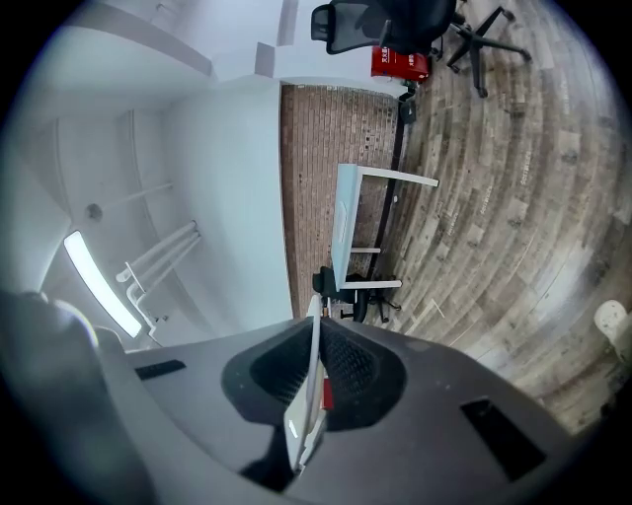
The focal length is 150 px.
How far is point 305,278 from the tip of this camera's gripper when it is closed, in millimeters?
2608

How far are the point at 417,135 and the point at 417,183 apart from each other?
55.3 centimetres

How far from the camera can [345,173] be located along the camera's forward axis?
4.224ft

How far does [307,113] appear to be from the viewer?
1.380 meters

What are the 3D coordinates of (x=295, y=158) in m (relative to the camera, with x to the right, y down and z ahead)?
(-0.284, -1.094, 1.653)

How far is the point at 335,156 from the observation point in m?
1.643

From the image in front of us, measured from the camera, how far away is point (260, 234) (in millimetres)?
2028

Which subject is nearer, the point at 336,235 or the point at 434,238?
the point at 434,238

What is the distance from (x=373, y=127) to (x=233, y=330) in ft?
17.089

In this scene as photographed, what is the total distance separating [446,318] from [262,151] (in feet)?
7.957

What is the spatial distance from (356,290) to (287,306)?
1.519m

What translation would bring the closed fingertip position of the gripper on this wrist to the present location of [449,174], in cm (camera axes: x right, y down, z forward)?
(105.5, -64.8, 79.4)

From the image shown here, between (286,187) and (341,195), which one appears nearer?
(341,195)

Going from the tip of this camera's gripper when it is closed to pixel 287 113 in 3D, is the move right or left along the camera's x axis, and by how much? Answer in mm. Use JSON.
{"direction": "left", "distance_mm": 354}

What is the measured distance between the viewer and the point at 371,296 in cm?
198.3

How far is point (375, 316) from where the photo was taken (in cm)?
231.3

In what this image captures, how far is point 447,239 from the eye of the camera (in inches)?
38.70

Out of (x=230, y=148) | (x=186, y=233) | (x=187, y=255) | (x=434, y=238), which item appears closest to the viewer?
(x=434, y=238)

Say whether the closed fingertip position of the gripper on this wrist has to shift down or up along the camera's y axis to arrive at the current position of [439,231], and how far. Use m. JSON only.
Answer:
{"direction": "up", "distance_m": 0.197}

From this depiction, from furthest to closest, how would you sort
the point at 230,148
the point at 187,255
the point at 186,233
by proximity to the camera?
the point at 187,255 → the point at 186,233 → the point at 230,148

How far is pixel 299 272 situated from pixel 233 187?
5.505 ft

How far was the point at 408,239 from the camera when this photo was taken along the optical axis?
154.9cm

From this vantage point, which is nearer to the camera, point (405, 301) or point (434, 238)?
point (434, 238)

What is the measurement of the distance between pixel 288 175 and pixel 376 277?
81.39 inches

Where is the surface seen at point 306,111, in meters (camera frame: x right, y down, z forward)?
(-0.143, -1.567, 1.367)

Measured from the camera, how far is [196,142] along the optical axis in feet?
4.387

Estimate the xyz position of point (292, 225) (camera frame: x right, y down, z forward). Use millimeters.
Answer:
(-378, -328, 2118)
